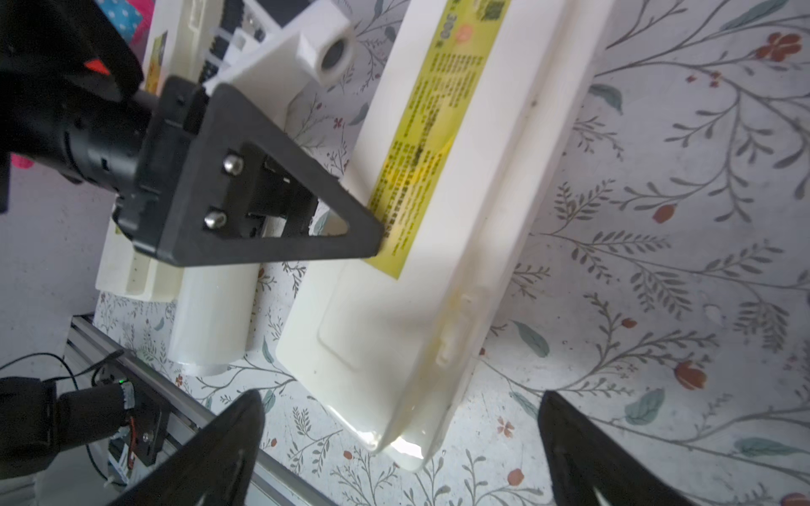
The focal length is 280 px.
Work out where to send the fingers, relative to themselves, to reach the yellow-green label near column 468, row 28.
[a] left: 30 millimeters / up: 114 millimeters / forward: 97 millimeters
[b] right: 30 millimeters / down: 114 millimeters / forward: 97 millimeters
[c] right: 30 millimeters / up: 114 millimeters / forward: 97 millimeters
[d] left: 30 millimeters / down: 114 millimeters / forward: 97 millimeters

[c]

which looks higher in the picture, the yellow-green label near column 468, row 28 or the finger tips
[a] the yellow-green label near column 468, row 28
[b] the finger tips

[a]

